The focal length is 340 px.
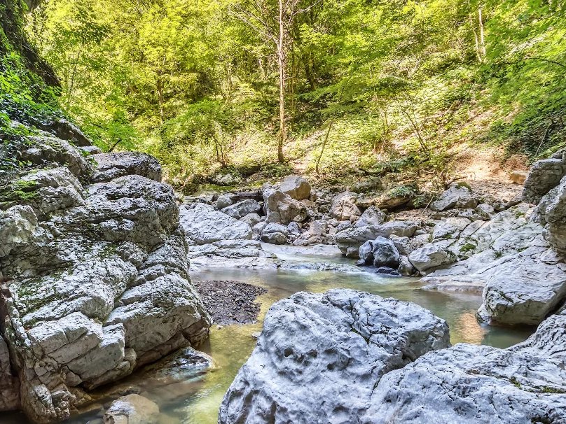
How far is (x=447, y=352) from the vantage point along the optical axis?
246 centimetres

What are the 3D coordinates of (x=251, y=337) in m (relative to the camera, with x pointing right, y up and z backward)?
(-0.60, -2.25, -6.00)

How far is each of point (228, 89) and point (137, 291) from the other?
889 inches

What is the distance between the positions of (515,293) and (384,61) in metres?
16.3

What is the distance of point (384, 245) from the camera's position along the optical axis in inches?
445

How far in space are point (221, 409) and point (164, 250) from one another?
3118mm

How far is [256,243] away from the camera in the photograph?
44.4 feet

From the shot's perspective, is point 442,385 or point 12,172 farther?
point 12,172

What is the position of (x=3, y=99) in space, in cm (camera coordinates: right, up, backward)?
(-503, 204, -547)

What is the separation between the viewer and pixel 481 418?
1883mm

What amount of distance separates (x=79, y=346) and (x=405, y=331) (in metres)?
3.54

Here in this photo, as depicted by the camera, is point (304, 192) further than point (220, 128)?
No

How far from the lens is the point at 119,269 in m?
4.66

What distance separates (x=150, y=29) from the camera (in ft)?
73.2

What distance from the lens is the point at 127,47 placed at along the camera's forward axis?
2291 cm

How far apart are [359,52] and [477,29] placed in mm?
7734

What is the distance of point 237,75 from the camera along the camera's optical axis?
997 inches

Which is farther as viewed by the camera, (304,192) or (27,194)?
(304,192)

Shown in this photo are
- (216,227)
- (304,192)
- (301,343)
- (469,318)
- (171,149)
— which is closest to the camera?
(301,343)

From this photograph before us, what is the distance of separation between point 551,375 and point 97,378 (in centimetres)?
438

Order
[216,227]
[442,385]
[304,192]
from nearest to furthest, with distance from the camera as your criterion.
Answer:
[442,385] → [216,227] → [304,192]

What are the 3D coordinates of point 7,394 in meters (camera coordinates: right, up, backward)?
(-3.19, -2.12, -3.52)

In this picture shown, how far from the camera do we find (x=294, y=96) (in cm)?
2455
